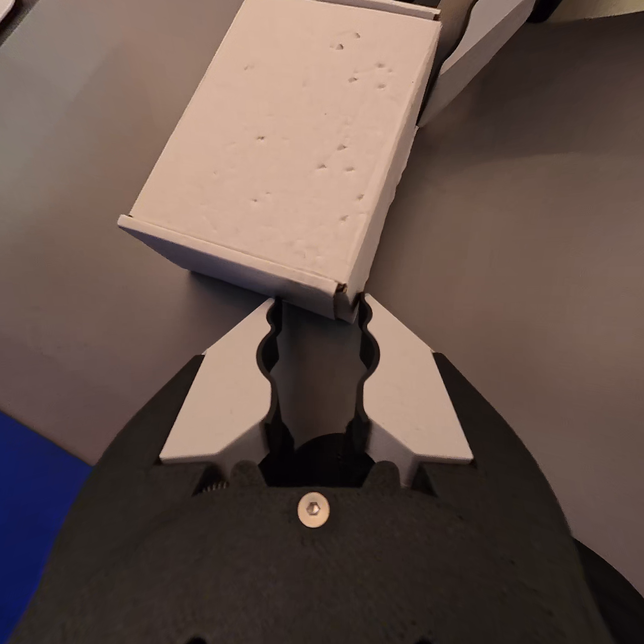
In this photo, of the point at [11, 600] and the point at [57, 355], the one closer to the camera is the point at [11, 600].
Seen from the camera, the point at [208, 464] lies at a depth of 0.062 m.
When the point at [223, 52] and the point at [476, 83] are compared by camera distance, the farther is the point at [476, 83].
The camera is separated from the point at [352, 50] by 0.132 m.
From the viewpoint of this photo, the point at [384, 21] is 0.134 m away.
Measured in 3D, the distance from the point at [208, 464] to the point at [57, 355] is 0.179 m.
